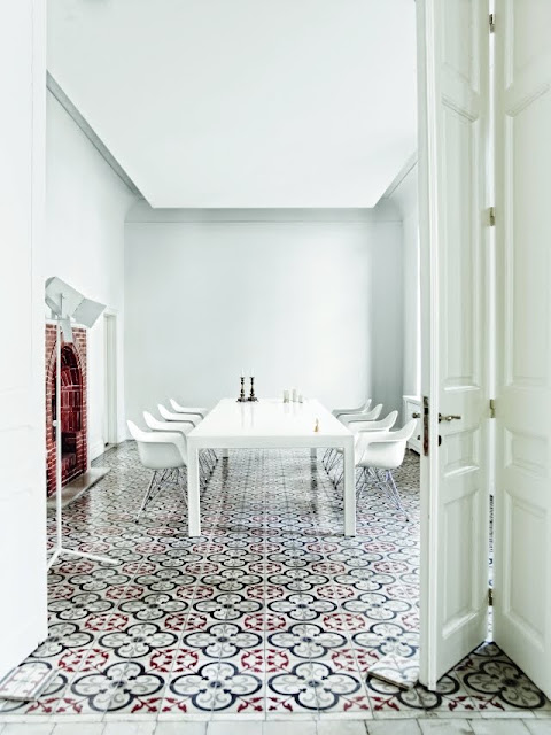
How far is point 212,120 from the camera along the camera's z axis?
20.2ft

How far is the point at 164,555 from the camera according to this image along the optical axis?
178 inches

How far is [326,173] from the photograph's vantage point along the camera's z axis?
791 cm

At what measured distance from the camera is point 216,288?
1056 cm

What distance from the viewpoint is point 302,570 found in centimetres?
418

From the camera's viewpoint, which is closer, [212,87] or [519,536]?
[519,536]

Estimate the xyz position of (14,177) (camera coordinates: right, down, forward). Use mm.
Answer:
(-1208, -879, 2869)

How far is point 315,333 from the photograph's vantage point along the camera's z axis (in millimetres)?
10617

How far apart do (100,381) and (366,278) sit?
472cm

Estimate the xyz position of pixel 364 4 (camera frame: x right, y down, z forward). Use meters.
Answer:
(0.61, -2.51, 4.29)

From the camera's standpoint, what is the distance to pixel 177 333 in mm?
10578

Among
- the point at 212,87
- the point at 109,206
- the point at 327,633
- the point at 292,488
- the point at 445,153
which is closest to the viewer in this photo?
the point at 445,153

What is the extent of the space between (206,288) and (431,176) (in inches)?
323

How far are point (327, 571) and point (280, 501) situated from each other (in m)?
2.02

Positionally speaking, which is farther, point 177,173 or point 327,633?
point 177,173

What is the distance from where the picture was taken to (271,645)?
10.1 ft

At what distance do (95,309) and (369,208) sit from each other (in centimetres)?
694

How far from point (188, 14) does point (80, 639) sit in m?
4.04

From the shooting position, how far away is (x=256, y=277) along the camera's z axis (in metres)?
10.6

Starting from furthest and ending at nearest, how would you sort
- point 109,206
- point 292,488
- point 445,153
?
1. point 109,206
2. point 292,488
3. point 445,153

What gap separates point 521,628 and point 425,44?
2566 millimetres

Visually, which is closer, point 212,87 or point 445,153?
point 445,153

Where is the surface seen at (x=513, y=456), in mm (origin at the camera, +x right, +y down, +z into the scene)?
(1103, 412, 2873)
